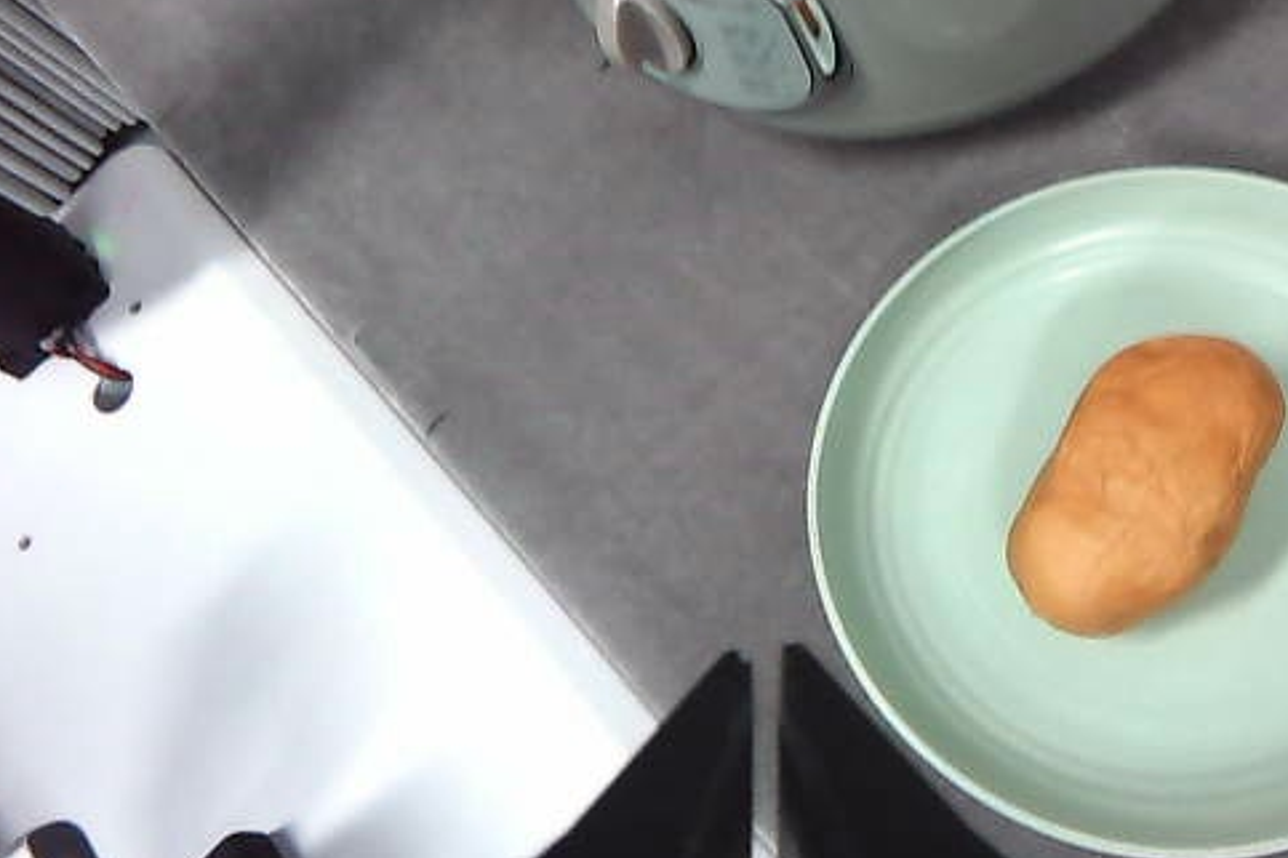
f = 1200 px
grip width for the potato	5.0cm
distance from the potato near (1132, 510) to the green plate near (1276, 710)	7.5cm
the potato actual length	9.0cm
